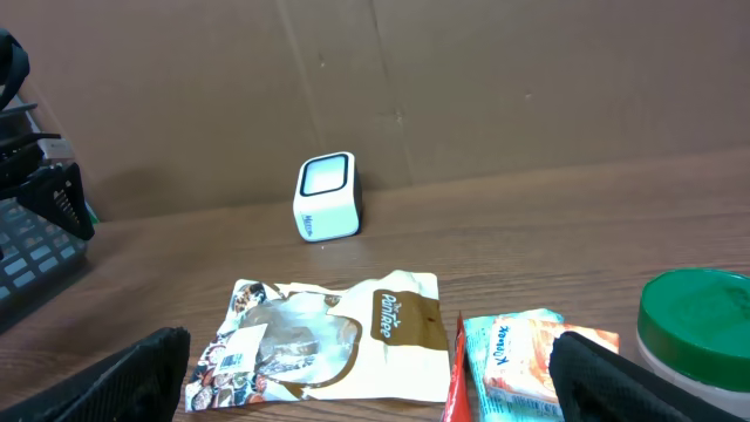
Operator: Report the depth value at the green cap. Report lengths in meters.
Robot: Approximately 0.195 meters.
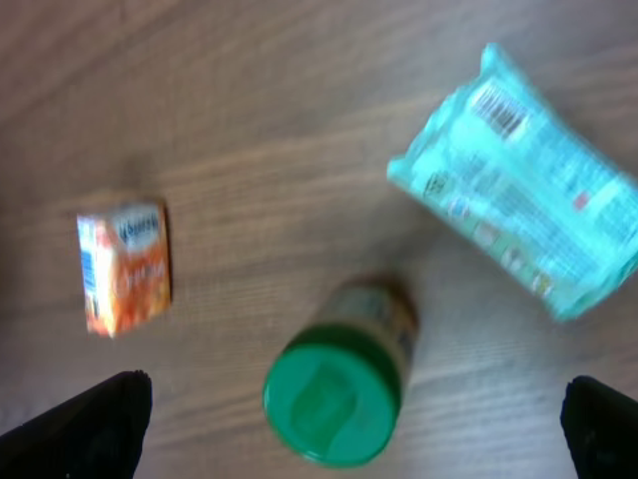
Operator: Report the depth value at the green pack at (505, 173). Report lengths in meters.
Robot: Approximately 0.210 meters.
